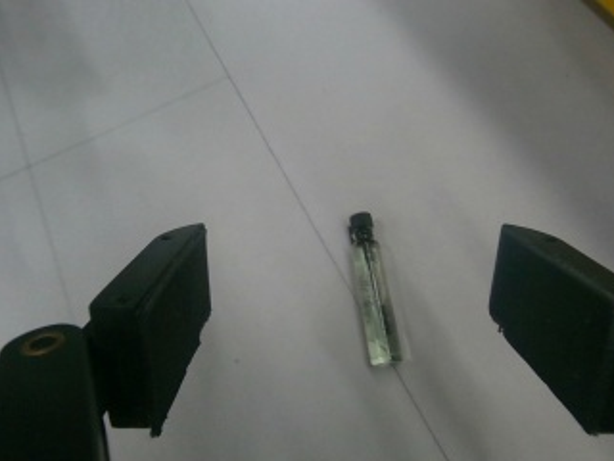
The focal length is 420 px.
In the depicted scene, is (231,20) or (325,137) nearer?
(325,137)

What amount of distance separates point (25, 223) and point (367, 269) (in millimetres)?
134

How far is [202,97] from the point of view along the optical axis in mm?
181

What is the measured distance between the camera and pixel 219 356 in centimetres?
14.2

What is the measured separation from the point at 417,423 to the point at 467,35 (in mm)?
161

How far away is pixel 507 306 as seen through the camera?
94 millimetres

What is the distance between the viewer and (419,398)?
5.23 inches

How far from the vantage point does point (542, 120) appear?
0.17 m

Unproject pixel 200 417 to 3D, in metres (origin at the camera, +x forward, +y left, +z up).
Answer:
(0.136, 0.035, -0.061)

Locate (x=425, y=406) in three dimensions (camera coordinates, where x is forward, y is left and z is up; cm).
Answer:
(13.2, -3.8, -5.6)

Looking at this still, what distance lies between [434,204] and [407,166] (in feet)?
0.06

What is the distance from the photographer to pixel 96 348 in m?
0.07

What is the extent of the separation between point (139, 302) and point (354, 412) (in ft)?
0.30

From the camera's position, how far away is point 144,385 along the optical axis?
0.221ft

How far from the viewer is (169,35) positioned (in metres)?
0.19

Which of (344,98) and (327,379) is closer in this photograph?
(327,379)

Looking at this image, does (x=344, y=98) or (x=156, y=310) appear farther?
(x=344, y=98)

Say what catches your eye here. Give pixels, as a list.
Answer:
- small glass vial [377,289]
